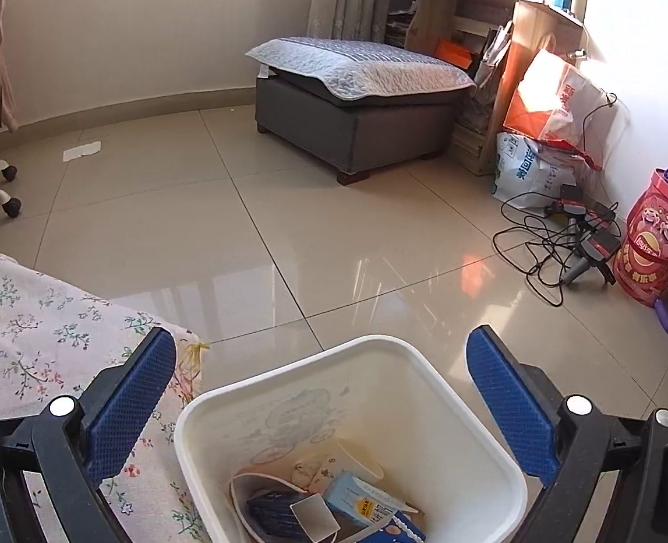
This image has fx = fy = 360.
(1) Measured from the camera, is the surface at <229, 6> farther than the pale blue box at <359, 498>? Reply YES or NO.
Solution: YES
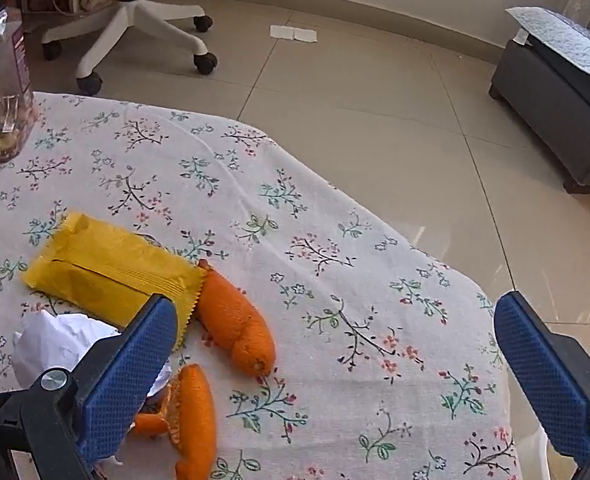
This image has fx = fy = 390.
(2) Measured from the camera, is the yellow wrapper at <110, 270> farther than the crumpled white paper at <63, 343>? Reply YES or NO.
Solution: YES
